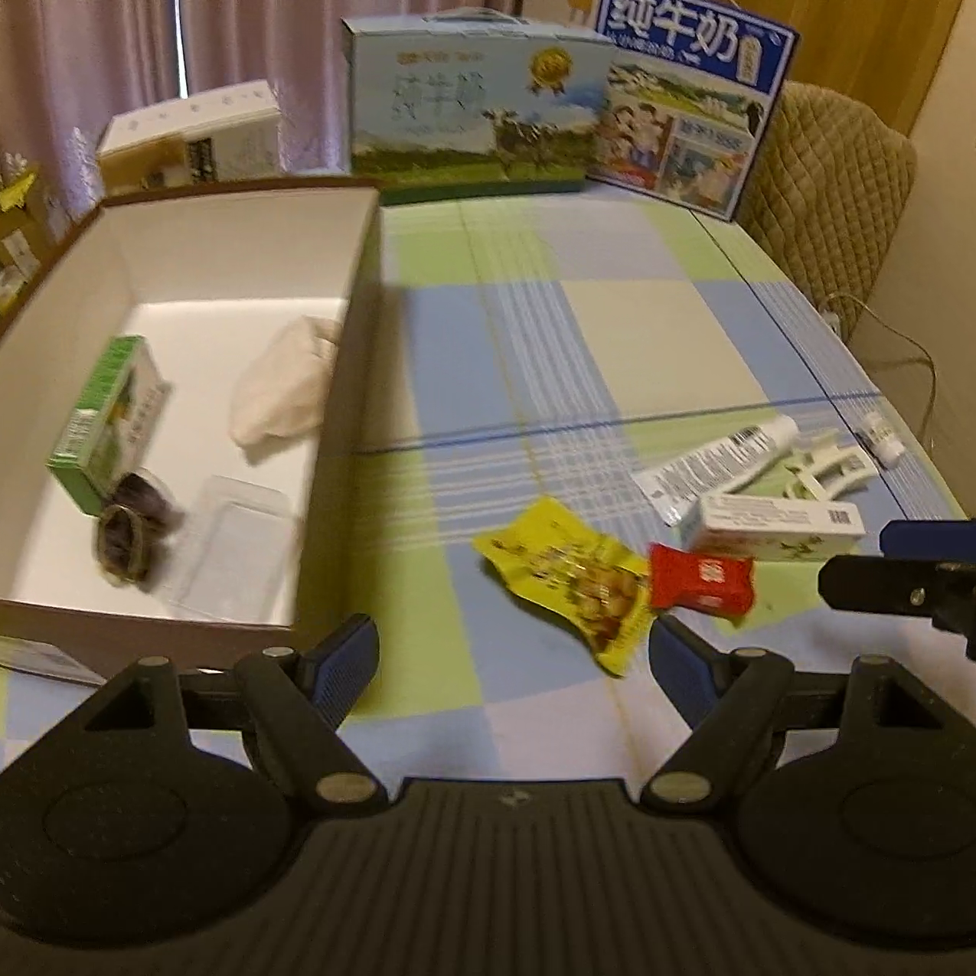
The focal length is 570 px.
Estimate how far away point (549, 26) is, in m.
0.447
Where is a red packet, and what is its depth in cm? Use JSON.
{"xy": [714, 585], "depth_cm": 29.9}
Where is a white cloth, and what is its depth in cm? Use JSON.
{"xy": [281, 392], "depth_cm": 31.4}
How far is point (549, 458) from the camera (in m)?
0.369
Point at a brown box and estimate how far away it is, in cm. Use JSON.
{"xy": [204, 271], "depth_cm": 38.9}
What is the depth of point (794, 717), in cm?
8.1
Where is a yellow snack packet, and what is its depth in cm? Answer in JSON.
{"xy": [553, 561], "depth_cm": 31.3}
